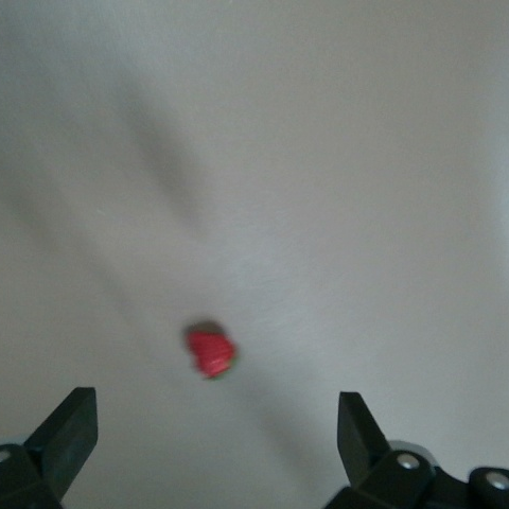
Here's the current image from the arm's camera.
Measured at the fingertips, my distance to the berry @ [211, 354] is 11.5 cm.
